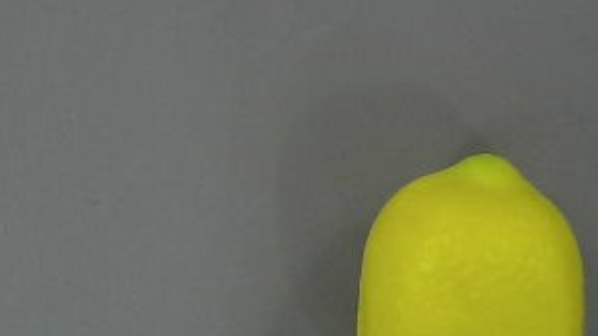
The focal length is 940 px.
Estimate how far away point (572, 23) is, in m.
0.297
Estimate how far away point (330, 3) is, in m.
0.293
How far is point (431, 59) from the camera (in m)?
0.296
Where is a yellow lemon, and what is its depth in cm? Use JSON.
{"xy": [469, 322], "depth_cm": 24.5}
